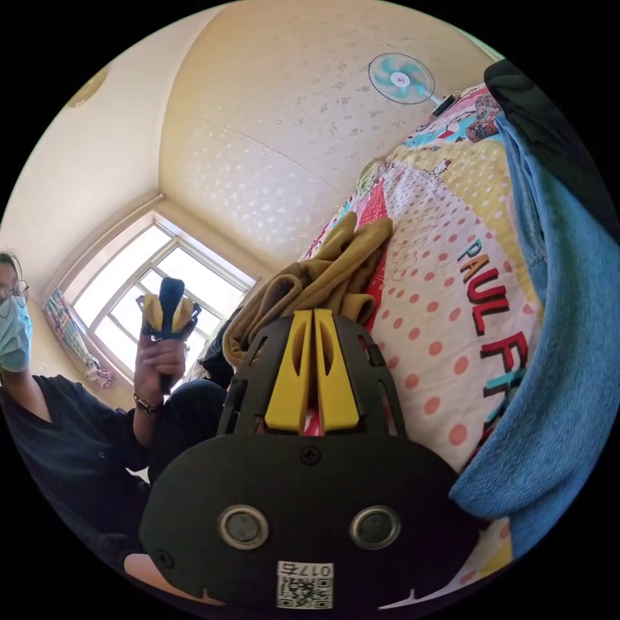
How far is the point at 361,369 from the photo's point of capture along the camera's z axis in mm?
78

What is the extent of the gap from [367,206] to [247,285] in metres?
1.969

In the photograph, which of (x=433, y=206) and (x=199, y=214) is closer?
(x=433, y=206)

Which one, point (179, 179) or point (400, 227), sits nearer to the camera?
point (400, 227)

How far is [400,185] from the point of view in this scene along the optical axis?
1.099 ft

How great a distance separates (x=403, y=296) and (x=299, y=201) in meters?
1.694

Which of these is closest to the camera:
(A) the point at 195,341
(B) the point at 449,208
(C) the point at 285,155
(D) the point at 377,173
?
(B) the point at 449,208

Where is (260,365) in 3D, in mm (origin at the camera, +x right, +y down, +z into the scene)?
(-23, 23, 80)

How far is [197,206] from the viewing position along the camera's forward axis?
6.009ft

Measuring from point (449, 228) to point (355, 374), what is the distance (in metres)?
0.166

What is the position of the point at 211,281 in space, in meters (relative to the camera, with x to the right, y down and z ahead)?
(-1.261, -0.433, 2.073)

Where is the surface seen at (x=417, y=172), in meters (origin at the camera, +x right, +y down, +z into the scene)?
(0.234, -0.315, 0.280)

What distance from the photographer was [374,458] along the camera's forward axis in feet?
0.138

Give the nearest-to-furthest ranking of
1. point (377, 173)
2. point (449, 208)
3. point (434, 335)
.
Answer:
point (434, 335) < point (449, 208) < point (377, 173)

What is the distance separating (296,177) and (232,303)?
154.9 cm

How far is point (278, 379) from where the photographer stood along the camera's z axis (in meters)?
0.074

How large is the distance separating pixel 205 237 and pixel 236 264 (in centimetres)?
59.1

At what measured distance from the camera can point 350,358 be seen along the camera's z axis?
0.273 feet

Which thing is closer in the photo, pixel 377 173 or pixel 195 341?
pixel 377 173

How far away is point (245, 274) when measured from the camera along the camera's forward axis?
211.2cm

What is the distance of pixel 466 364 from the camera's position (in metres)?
0.064

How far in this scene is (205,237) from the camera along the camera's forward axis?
1.991m

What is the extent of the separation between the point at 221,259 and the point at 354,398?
2.411 m
